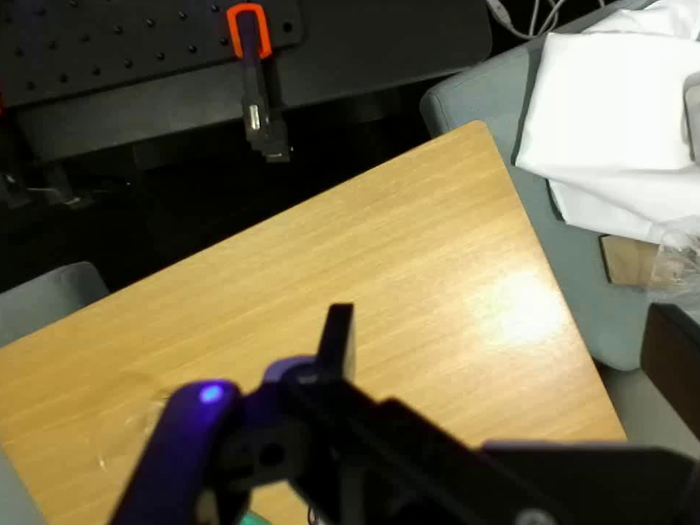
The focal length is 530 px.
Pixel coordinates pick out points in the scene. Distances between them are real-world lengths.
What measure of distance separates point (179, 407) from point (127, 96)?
21.84 inches

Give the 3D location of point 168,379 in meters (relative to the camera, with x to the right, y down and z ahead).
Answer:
(-0.205, 0.133, 0.629)

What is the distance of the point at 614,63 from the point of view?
79.2 cm

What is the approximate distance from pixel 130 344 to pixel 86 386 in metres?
0.069

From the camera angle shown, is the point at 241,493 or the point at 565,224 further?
the point at 565,224

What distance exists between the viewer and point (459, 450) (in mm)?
85

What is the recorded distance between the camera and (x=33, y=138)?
1.931 ft

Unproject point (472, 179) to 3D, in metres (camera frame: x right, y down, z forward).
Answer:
(0.140, -0.095, 0.601)

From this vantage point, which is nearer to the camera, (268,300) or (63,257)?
(268,300)

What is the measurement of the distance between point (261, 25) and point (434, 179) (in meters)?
0.239

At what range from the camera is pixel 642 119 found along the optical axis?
2.632 feet

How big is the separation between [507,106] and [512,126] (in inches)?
1.31

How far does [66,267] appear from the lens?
958 millimetres

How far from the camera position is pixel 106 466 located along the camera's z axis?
25.18 inches

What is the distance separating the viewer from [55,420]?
0.633 metres

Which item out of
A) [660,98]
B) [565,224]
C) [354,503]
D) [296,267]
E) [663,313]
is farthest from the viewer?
[565,224]

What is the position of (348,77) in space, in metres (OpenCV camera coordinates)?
(0.000, -0.199, 0.577)

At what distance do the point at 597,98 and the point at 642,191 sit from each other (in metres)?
0.165

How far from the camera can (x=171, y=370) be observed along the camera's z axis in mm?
627

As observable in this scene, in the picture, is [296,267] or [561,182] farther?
[561,182]

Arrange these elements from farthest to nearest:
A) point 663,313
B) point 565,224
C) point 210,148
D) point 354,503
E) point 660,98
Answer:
1. point 210,148
2. point 565,224
3. point 660,98
4. point 663,313
5. point 354,503

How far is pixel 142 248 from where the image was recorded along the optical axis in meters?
1.367

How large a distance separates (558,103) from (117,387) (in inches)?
28.60
